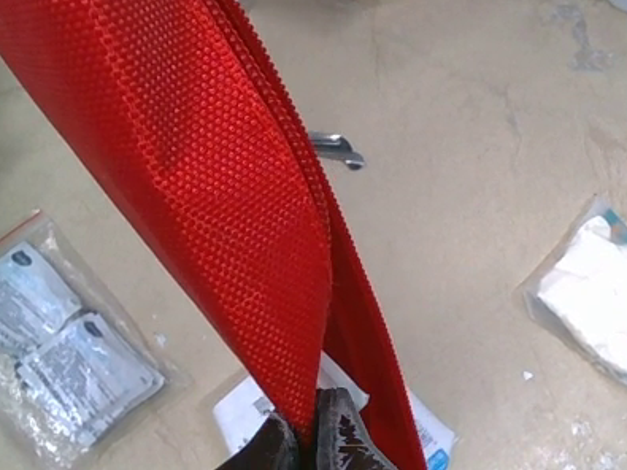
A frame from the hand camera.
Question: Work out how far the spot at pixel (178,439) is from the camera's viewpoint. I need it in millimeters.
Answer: Roughly 350 mm from the viewpoint.

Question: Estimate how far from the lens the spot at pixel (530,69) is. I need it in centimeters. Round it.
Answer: 46 cm.

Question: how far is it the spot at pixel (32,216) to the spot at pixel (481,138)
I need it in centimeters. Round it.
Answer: Around 27 cm.

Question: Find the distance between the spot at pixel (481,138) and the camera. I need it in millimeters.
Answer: Its depth is about 436 mm.

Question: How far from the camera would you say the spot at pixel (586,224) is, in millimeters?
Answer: Its depth is about 424 mm.

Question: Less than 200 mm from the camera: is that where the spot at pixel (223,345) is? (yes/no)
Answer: no

